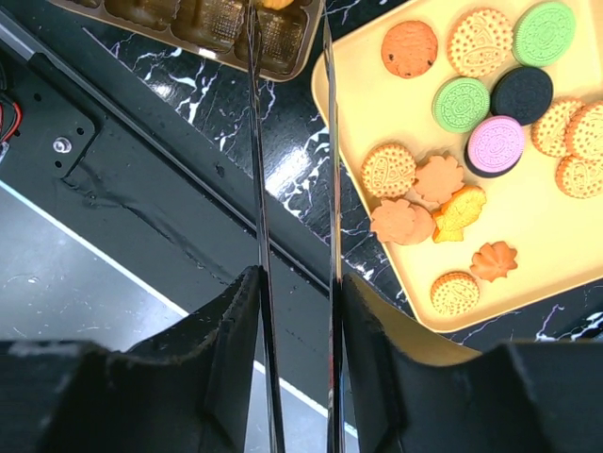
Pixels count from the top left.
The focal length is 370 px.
- object length the orange fish-like cookie at <462, 211> (meters): 0.063
- Distance (the orange flower cookie at <495, 260>, the yellow tray at <553, 228>) (meters): 0.062
- farther of the brown tray at <205, 27> and the yellow tray at <553, 228>: yellow tray
- the orange flower cookie at <495, 260> span across (meters): 0.039
